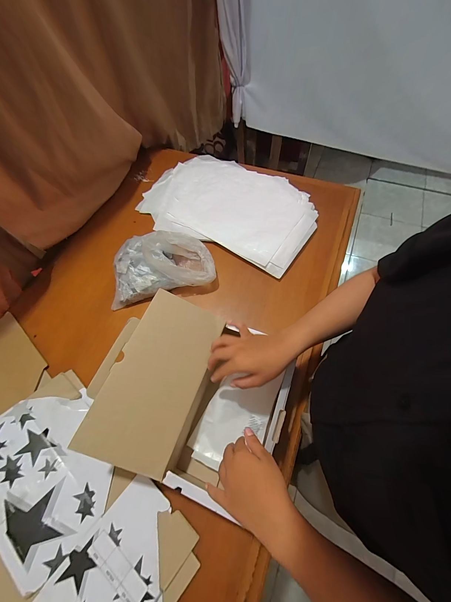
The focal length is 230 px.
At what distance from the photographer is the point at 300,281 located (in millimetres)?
605

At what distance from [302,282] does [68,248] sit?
0.696 metres

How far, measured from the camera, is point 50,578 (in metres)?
0.355

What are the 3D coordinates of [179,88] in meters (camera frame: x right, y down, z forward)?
(-0.189, -0.863, 0.949)

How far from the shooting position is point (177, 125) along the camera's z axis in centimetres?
93.3

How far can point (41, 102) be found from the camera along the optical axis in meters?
0.484

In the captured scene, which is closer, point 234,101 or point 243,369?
point 243,369

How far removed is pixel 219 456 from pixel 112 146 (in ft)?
2.807

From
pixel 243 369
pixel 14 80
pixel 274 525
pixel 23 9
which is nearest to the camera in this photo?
pixel 274 525

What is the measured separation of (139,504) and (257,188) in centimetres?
82.9

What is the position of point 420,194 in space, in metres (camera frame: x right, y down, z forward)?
(1.507, -0.819, 1.799)

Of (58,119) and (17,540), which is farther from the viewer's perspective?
(58,119)

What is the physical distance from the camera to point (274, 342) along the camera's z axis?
365 millimetres

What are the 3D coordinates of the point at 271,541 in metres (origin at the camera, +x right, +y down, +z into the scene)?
(0.050, 0.260, 0.253)

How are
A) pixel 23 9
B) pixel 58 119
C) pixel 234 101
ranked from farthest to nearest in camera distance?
pixel 234 101 → pixel 58 119 → pixel 23 9

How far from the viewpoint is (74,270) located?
670mm

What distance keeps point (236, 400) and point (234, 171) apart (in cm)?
69.6

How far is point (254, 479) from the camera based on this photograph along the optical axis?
0.977 feet

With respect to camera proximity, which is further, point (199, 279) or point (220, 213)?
point (220, 213)

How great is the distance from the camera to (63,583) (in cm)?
35.5

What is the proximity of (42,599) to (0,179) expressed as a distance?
0.783 metres

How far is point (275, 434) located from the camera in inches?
14.76

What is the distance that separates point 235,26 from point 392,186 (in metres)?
1.731
